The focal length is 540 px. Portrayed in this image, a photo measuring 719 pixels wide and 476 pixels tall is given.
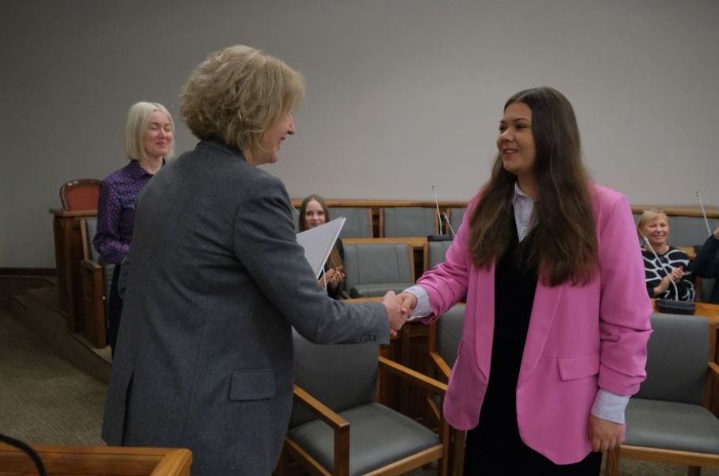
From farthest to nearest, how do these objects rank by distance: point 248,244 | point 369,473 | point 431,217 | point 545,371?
1. point 431,217
2. point 369,473
3. point 545,371
4. point 248,244

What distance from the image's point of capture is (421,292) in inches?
49.7

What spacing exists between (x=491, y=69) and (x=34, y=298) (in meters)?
4.08

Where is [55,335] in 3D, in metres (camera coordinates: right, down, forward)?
(-1.89, 0.61, 3.37)

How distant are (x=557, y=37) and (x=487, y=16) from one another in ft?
2.11

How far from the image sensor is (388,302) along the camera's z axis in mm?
1136

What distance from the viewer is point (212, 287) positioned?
87cm

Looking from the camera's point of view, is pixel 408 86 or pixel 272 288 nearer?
pixel 272 288

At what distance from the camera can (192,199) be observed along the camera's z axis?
858 millimetres

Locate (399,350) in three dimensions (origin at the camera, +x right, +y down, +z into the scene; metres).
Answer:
(0.18, 0.49, 2.37)

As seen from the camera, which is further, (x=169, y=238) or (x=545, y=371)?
(x=545, y=371)

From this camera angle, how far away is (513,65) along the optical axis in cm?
482

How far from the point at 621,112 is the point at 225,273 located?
4.80 metres

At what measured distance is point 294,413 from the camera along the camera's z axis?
5.69ft

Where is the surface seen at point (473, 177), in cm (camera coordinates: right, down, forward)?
(105, -56, 498)

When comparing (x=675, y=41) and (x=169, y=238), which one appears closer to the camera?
(x=169, y=238)

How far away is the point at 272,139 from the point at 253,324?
32cm

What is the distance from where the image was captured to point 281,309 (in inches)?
35.1

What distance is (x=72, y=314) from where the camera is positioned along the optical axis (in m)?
3.14

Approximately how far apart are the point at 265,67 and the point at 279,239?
286 mm

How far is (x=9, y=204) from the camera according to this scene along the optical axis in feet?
15.5

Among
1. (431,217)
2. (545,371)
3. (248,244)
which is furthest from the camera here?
(431,217)

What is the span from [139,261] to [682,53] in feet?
17.0
